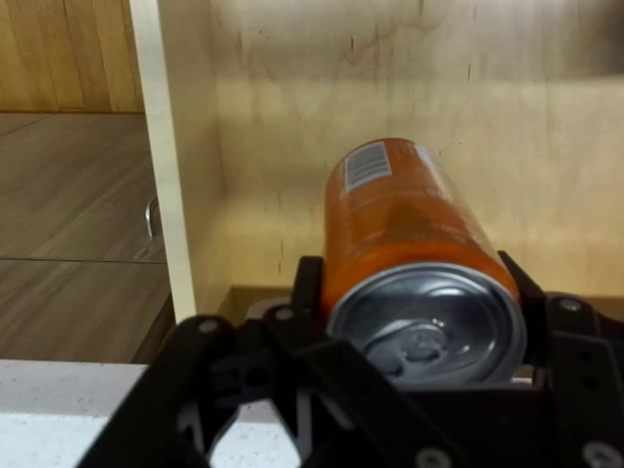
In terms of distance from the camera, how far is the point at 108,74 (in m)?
1.03

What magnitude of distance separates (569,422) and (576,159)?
28.0 centimetres

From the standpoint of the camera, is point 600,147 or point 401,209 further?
point 600,147

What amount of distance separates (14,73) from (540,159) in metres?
1.11

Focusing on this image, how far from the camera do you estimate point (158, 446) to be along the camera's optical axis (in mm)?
82

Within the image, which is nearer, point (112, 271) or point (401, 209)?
point (401, 209)

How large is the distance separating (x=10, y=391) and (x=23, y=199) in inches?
14.64

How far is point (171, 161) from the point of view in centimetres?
24.9

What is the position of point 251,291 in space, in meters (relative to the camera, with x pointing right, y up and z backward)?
(-0.047, -0.045, -0.370)

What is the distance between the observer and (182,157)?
10.17 inches

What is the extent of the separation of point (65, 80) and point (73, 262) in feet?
2.58

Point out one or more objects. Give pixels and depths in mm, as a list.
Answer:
- light-wood drawer [576, 182]: 318 mm

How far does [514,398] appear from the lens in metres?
0.10

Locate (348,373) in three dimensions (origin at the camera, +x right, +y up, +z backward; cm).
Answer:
(0.7, -2.7, -9.3)

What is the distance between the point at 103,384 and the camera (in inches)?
9.59

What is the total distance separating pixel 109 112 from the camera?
1062mm

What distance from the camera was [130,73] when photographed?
102.3 cm
